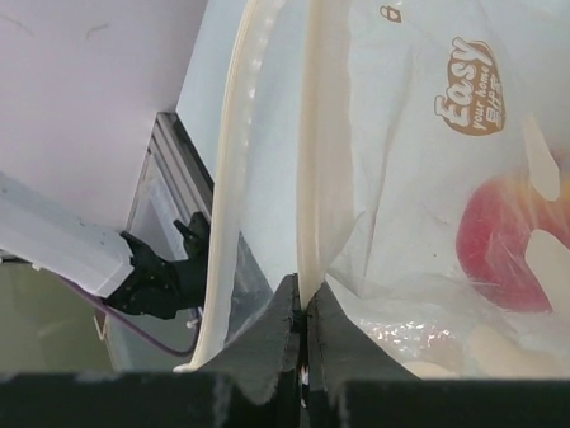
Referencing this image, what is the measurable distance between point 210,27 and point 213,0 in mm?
33

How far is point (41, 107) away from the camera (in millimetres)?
724

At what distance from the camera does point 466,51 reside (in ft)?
0.932

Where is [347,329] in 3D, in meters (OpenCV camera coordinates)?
(0.013, 0.023, 0.102)

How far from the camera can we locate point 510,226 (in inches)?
11.14

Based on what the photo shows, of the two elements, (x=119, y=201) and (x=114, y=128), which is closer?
(x=114, y=128)

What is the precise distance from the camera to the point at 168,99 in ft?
2.626

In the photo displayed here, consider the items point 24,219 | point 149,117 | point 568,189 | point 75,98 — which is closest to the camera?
point 568,189

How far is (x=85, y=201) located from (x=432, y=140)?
28.76 inches

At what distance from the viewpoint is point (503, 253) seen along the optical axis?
0.283 meters

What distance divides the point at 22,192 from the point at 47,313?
2.311 m

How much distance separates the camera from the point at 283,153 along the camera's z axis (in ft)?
1.753

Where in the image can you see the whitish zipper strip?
[311,111]

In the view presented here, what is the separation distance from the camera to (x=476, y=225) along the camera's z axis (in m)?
0.288

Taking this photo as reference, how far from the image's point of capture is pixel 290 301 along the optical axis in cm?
12.0

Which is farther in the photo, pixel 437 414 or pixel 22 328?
pixel 22 328

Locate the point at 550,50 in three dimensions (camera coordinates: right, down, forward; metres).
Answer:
(0.157, -0.097, 0.290)

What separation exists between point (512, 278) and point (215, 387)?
0.280 m
